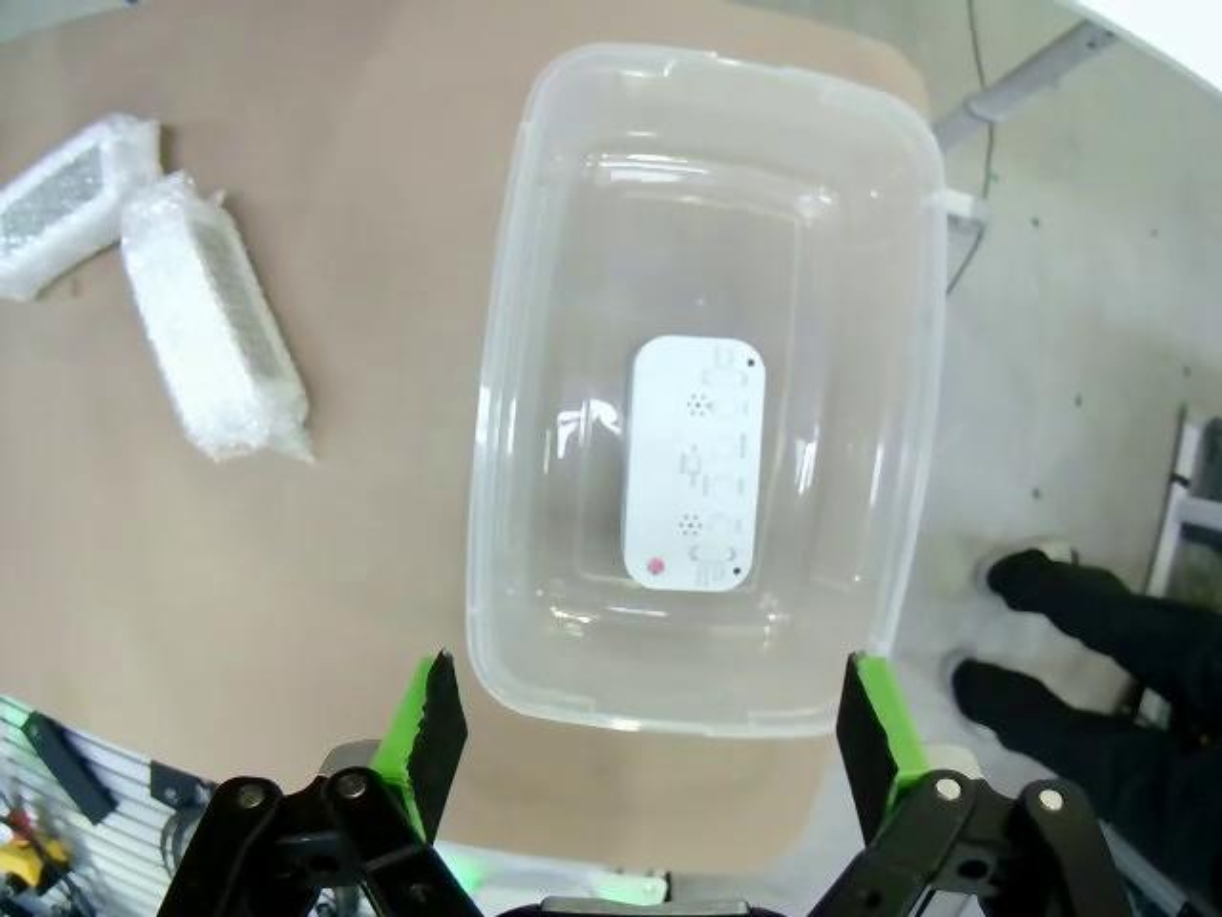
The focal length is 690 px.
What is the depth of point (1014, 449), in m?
1.241
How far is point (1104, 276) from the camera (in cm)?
120.2
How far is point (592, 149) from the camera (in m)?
0.389
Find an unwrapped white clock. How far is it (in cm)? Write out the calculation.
Position in the image: (694, 461)
Edge pixels: (686, 589), (700, 337)
Span in the image = sqrt((700 - 686)**2 + (589 - 337)**2) = 252 px
Actual span ~ 13.3 cm
Depth = focal length * actual span / span in the image = 690 * 13.3 / 252 = 36.4 cm
